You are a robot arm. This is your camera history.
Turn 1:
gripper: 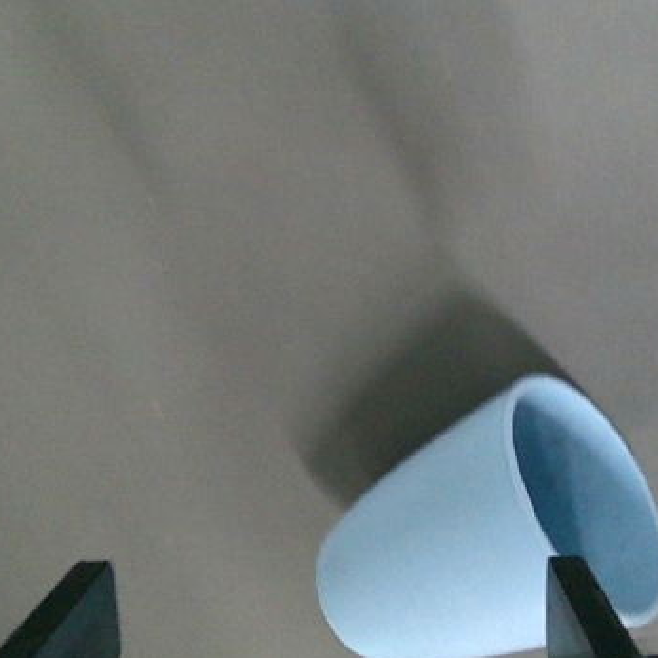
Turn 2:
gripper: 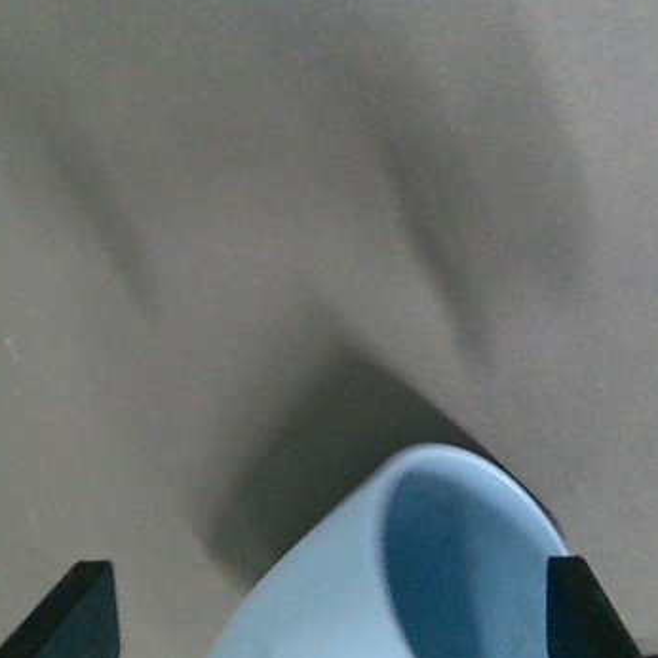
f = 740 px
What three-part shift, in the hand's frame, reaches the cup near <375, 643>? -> 0.4 in right, then 0.2 in down, then 0.2 in back
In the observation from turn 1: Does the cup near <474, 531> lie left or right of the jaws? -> right
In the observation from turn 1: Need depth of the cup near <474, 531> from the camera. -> 8.2 in
